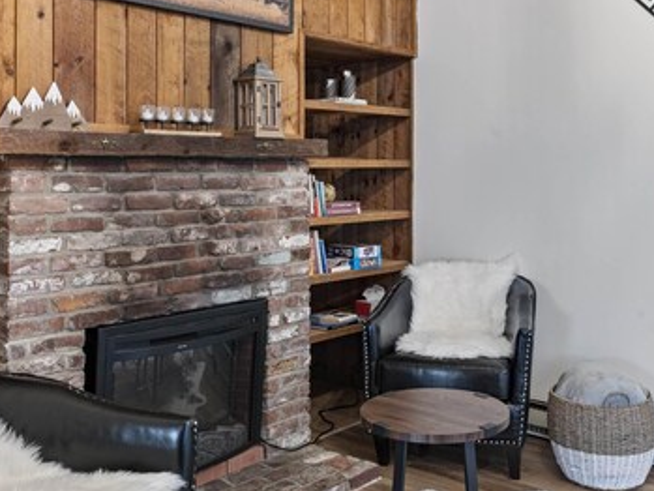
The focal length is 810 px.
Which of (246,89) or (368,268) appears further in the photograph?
(368,268)

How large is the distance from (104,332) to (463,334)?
5.26 feet

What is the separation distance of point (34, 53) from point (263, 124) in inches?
36.5

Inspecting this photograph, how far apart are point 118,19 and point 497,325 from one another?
82.1 inches

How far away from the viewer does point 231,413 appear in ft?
10.9

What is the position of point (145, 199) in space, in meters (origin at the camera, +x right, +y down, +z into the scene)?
(-0.66, -0.17, 2.99)

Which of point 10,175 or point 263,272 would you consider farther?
point 263,272

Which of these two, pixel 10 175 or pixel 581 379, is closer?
pixel 10 175

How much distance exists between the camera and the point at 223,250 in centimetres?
328

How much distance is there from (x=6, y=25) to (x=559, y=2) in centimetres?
240

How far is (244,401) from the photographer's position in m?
3.34

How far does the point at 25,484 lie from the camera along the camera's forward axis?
2052 millimetres

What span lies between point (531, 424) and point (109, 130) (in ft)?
7.80

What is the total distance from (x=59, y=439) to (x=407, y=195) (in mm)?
2606

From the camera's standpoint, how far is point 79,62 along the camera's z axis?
114 inches

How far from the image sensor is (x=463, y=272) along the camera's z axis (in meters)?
3.86

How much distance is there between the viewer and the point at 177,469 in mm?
2053

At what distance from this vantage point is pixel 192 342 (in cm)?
311

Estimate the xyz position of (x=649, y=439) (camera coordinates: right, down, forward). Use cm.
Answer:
(126, 76, 315)

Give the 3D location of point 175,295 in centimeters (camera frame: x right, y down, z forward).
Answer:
(-57, 18, 311)

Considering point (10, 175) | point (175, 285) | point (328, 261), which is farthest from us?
point (328, 261)

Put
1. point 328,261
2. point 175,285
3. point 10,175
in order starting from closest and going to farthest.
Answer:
point 10,175, point 175,285, point 328,261

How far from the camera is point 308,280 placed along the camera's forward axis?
12.0 feet
